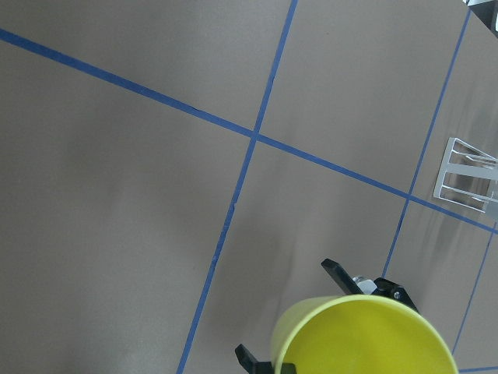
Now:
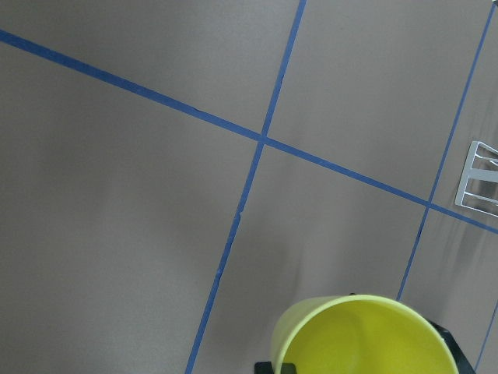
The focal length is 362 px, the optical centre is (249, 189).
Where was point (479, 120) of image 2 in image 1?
[456, 118]
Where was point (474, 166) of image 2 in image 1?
[451, 161]
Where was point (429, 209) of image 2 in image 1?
[409, 202]
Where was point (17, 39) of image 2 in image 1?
[33, 44]
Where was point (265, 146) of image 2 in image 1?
[257, 142]
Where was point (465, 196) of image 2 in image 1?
[443, 189]
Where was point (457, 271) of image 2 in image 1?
[436, 259]
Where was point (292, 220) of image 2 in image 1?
[282, 210]
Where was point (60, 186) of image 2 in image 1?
[71, 178]
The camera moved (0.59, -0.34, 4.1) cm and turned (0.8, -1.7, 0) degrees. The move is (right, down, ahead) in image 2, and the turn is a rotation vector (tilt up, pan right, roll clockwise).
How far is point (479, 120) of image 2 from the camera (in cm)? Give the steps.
Same point in image 1: (456, 118)
Lens distortion: small
With the camera's turn undone = (456, 118) rotated by (-0.8, 1.7, 0) degrees = (470, 122)
Parallax in x = 470 - 479 = -9 px, too small to triangulate
Estimated depth ≈ 71.8 cm
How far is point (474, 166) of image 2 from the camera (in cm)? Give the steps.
Same point in image 1: (451, 161)
Lens distortion: small
With the camera's turn undone = (451, 161) rotated by (-0.8, 1.7, 0) degrees = (465, 166)
Parallax in x = 465 - 474 = -9 px, too small to triangulate
Estimated depth ≈ 73.4 cm
